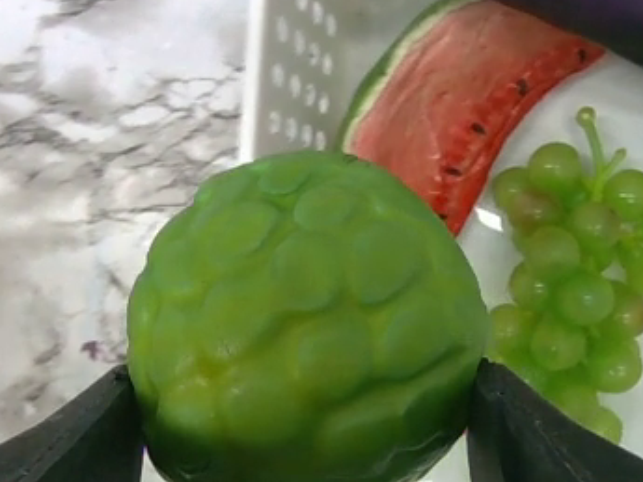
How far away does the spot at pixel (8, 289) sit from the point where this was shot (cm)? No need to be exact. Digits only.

35

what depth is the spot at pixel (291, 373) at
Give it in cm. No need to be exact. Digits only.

11

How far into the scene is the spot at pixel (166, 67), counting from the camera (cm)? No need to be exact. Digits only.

33

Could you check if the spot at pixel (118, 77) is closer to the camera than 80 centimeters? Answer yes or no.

Yes.

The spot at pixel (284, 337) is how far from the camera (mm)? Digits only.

116

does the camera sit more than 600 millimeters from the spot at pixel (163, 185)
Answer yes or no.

No.

